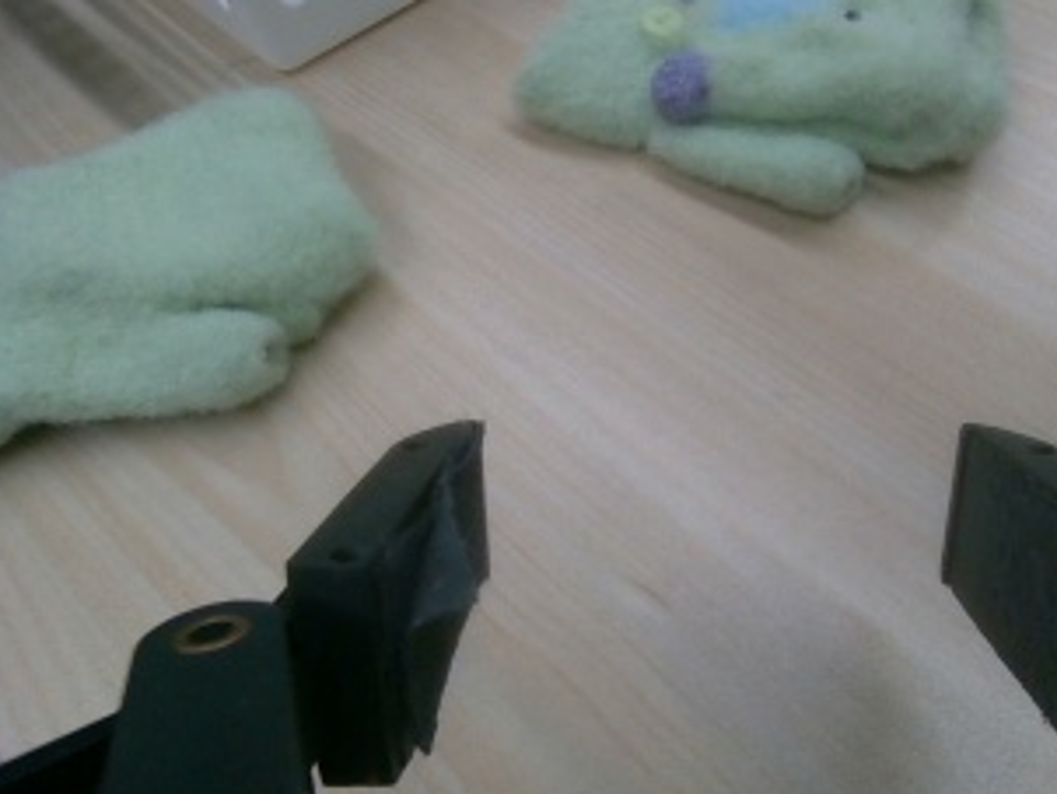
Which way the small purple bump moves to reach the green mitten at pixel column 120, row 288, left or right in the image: left.
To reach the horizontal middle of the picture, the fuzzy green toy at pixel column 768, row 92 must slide left.
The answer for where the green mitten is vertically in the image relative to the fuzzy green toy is down.
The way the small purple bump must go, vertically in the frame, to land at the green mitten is down.
